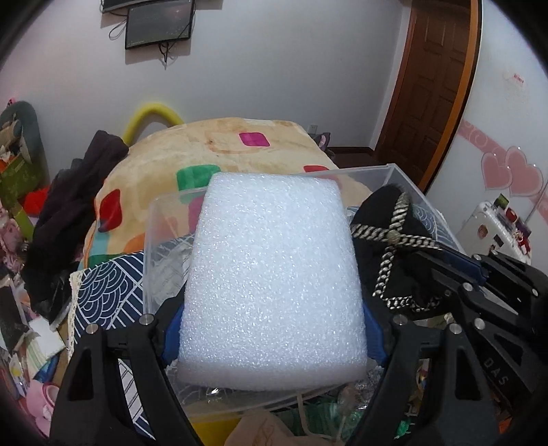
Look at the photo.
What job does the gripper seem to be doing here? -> Moving an item into or out of a clear bin
what depth is the wooden door at [428, 85] at -> It's 1194 millimeters away.
Looking at this photo, what's the depth of the surface at [327, 105]? -> About 1567 millimeters.
How far does the spot at [274, 271] lie from the point of view of this shot? -> It's about 87 millimeters away.
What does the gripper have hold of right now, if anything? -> It seems to be holding a smooth white rounded object between its black jaws.
Estimate depth: the surface at [337, 149]. -> Estimated at 1963 millimeters.
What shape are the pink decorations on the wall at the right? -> They are heart-shaped.
